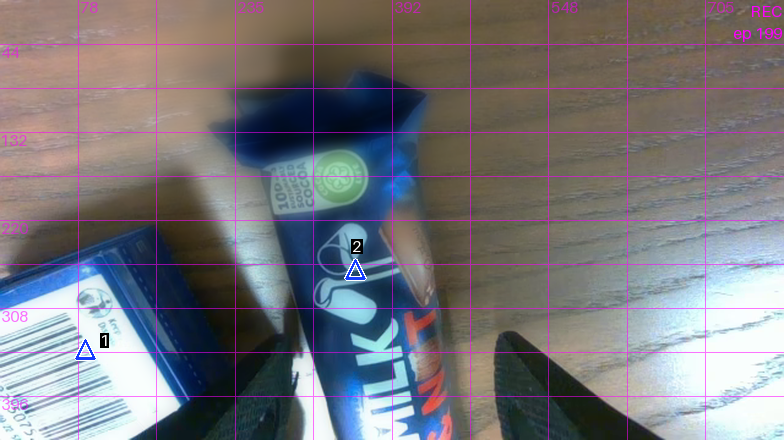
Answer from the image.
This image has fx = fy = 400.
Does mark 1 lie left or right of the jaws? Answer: Left
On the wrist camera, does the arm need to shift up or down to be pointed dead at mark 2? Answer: Up
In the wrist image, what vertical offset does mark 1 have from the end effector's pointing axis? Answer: Up: 0.018 m
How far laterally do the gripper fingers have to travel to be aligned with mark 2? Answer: Left: 0.006 m
